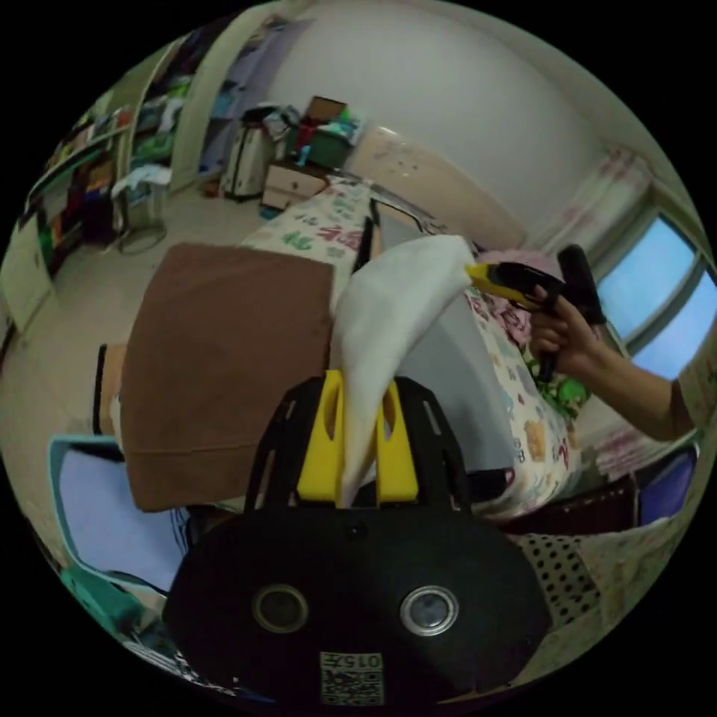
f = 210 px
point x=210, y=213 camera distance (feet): 5
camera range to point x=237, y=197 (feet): 6
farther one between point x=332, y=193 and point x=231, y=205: point x=231, y=205
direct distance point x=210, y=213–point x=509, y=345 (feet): 10
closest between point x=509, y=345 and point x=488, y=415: point x=488, y=415
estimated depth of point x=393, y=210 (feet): 5
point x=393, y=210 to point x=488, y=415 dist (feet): 6
